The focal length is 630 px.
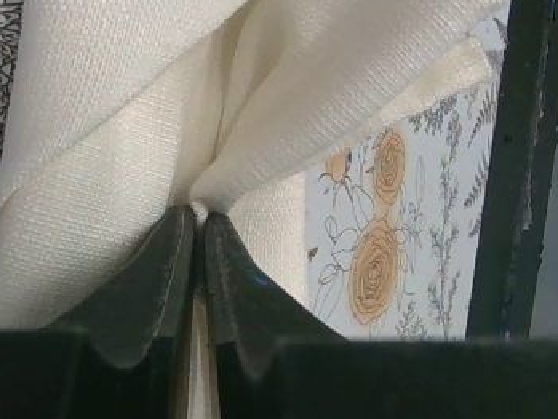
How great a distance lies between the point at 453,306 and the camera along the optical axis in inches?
12.78

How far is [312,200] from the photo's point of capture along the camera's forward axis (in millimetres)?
207

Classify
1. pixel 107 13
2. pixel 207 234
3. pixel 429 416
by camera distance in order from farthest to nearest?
pixel 207 234 → pixel 107 13 → pixel 429 416

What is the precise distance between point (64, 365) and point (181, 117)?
0.100 meters

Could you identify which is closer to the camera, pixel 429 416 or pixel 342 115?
pixel 429 416

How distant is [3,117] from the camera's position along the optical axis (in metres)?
0.113

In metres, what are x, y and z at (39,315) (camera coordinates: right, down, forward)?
(-0.044, 0.020, 0.114)

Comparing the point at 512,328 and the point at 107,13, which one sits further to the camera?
the point at 512,328

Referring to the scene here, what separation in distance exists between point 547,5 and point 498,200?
0.442 feet

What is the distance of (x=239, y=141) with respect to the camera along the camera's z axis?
0.138 metres

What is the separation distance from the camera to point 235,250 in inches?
4.57

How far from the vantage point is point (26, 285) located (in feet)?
0.365

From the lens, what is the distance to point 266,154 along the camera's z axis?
133 millimetres

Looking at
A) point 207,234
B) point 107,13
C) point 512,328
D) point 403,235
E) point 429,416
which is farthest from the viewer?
point 512,328

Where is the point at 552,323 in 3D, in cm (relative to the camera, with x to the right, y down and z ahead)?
(20.5, 8.5, 50.8)

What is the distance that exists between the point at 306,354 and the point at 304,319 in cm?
4.8

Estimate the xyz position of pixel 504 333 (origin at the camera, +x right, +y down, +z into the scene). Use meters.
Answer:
(0.135, 0.074, 0.404)

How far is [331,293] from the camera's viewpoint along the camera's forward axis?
0.225 meters

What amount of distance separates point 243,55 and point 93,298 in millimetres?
70

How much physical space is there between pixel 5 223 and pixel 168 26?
0.048 meters

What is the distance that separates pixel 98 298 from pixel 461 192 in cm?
25.1

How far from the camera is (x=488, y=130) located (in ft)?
1.106
